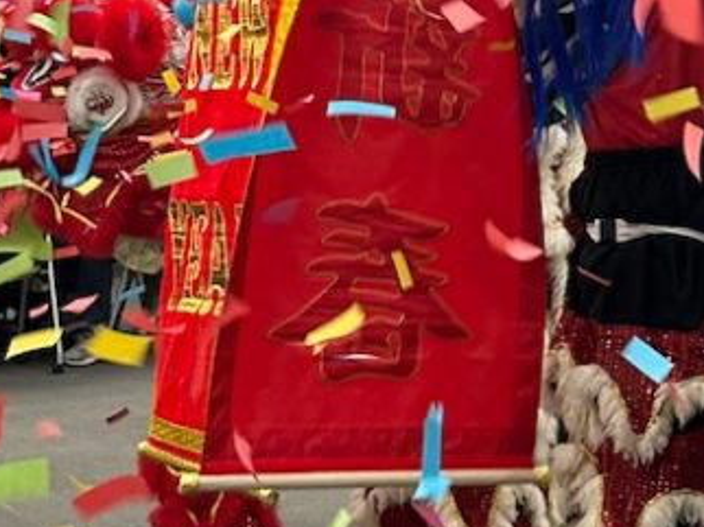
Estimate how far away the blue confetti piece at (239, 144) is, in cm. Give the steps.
Edge pixels: (195, 153), (292, 135)
Physical span ≈ 11.9 cm
Apparent span = sqrt((292 - 195)^2 + (153 - 135)^2) = 99 px
Focal length ≈ 1870 px
Distance = focal length * physical span / apparent span = 1870 * 11.9 / 99 = 224.8 cm
